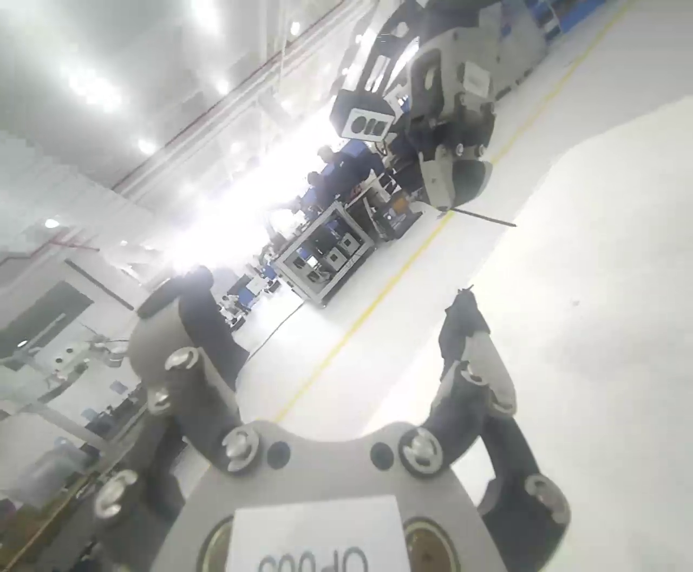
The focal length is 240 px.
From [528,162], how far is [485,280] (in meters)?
2.374

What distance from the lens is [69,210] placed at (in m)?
4.602

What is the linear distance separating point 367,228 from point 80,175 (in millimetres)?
5224

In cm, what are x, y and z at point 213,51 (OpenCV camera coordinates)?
(-226.0, -439.5, 455.5)

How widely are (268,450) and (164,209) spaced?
25.881 ft

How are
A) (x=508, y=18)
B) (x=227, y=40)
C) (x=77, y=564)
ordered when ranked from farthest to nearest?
(x=227, y=40), (x=508, y=18), (x=77, y=564)

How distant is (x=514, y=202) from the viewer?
1801 millimetres

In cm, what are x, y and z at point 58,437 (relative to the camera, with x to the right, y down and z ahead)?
(-341.7, 190.0, 299.5)

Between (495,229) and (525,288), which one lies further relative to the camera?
(495,229)

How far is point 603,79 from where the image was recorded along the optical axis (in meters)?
2.150

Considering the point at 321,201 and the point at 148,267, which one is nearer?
the point at 321,201

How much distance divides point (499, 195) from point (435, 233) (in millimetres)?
594

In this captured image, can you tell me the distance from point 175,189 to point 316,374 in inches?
253.96

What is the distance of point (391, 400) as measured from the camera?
0.414 m

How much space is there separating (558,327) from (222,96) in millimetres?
7267

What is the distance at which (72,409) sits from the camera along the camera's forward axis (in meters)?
3.211

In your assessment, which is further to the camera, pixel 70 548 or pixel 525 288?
pixel 70 548

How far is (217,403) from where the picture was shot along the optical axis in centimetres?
7.1

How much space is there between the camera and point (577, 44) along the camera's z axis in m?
3.421

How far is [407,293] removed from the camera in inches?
78.07

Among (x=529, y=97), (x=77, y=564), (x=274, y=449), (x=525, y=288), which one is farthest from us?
(x=529, y=97)

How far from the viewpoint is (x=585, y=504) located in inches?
7.54

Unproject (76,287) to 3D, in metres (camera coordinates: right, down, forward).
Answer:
(-5.315, 0.075, 4.997)
